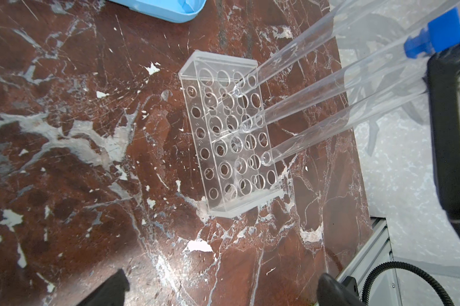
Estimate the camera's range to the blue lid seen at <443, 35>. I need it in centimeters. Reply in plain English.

10.1 centimeters from the camera.

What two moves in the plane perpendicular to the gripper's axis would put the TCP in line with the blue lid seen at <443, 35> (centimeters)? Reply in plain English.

You'd move 11.6 centimeters right and 10.2 centimeters up.

